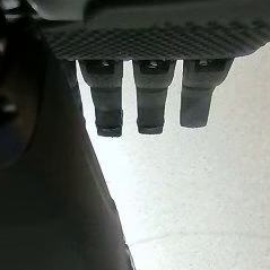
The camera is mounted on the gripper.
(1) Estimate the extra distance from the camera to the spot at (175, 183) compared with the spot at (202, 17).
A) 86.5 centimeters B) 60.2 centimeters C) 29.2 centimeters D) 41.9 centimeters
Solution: B
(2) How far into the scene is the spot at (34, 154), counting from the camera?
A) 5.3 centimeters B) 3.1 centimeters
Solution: A
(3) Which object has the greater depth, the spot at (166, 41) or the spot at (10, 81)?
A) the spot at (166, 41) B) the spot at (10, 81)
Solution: A
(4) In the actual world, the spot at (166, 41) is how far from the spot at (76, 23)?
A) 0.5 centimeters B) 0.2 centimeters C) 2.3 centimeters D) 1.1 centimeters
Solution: C
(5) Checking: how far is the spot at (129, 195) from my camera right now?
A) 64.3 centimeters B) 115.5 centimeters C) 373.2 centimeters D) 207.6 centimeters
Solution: A
